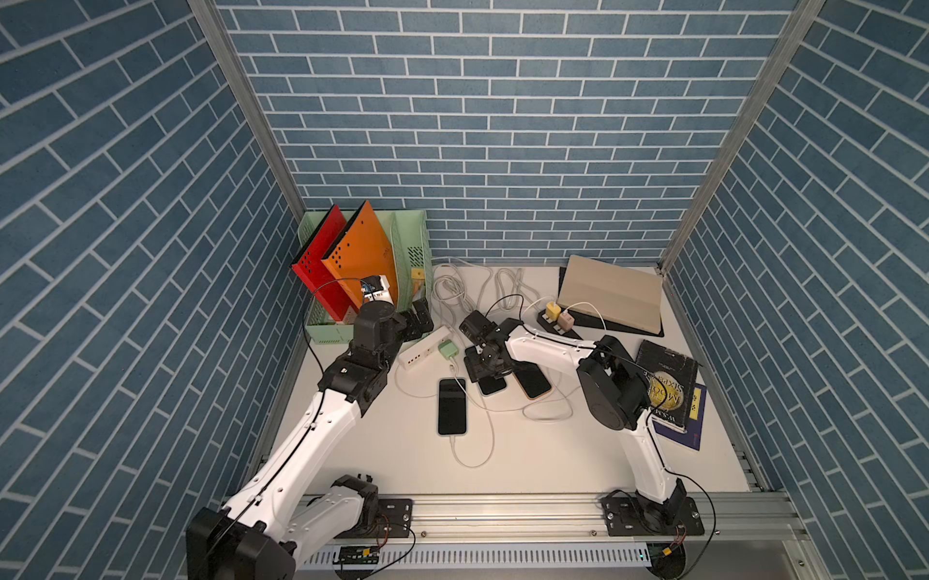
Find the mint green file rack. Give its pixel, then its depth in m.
(311, 221), 1.003 m
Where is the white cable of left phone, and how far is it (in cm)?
(488, 413), 90.5 cm
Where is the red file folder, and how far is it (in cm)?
(308, 263), 84.2 cm
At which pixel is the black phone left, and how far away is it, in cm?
(452, 397), 91.6 cm
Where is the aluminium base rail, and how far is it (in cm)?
(439, 520), 76.5 cm
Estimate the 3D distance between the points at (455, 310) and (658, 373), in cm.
60.0
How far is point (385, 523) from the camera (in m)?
0.737
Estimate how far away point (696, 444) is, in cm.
84.5
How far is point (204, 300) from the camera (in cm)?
71.8
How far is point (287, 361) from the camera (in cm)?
103.7
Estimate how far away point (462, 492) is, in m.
0.789
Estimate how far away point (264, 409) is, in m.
0.907
